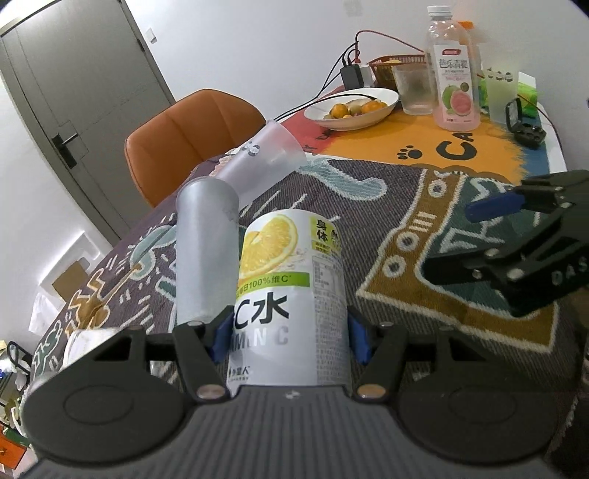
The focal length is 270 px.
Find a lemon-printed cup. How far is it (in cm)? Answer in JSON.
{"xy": [291, 295], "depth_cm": 11.9}
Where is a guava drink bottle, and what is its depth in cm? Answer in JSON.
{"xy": [455, 81], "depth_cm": 31.1}
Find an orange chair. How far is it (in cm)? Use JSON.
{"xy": [184, 136], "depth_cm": 74.8}
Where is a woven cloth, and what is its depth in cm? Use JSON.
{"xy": [405, 228], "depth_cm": 25.1}
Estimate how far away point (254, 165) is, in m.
0.35
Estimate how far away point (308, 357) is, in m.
0.10
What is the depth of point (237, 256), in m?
0.28
